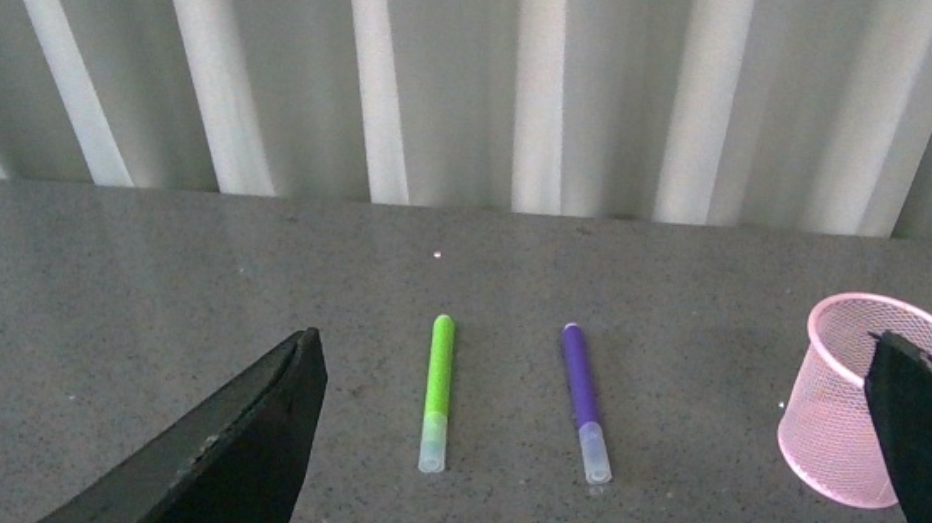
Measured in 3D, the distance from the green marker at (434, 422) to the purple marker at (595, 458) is 104 mm.
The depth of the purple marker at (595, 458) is 413 mm.
